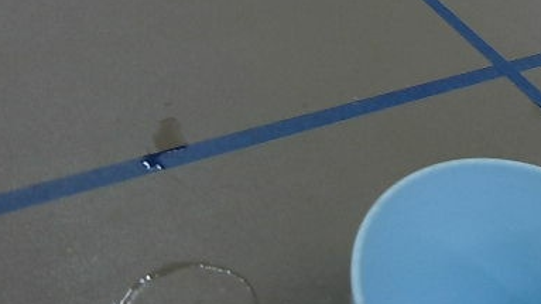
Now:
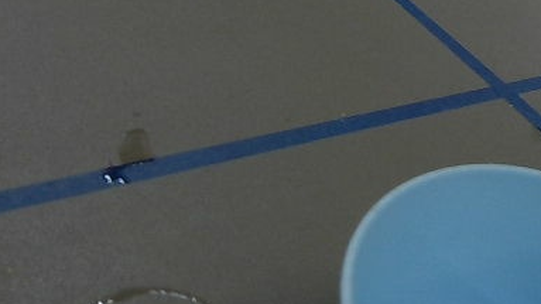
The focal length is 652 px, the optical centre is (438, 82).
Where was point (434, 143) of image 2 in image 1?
[440, 122]
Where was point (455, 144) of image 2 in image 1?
[460, 123]
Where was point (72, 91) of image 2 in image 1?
[109, 84]
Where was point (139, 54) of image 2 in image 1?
[166, 46]
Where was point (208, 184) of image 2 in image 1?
[235, 168]
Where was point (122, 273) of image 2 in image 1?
[165, 250]
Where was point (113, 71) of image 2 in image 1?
[144, 63]
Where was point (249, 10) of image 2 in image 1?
out of view
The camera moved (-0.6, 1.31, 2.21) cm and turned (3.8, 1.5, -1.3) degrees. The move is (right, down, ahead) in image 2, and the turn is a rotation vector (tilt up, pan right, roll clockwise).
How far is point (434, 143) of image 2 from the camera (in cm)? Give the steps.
Same point in image 1: (440, 122)
Lens distortion: small
With the camera's turn undone = (440, 122) rotated by (-3.8, -1.5, 1.3) degrees = (421, 166)
Disparity in y = 166 - 143 = 23 px
Pixels from centre = 166 - 82 = 84 px
Depth = (focal length · move down - pixels from centre · move ahead) / disparity = (652 · 1.31 - 84 · 2.21) / 23 = (854.12 - 185.64) / 23 = 668.48 / 23 = 29.1 cm
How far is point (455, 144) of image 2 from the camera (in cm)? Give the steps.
Same point in image 1: (460, 123)
Lens distortion: small
With the camera's turn undone = (460, 123) rotated by (-3.8, -1.5, 1.3) degrees = (442, 167)
Disparity in y = 167 - 144 = 23 px
Pixels from centre = 167 - 82 = 85 px
Depth = (focal length · move down - pixels from centre · move ahead) / disparity = (652 · 1.31 - 85 · 2.21) / 23 = (854.12 - 187.85) / 23 = 666.27 / 23 = 29.0 cm
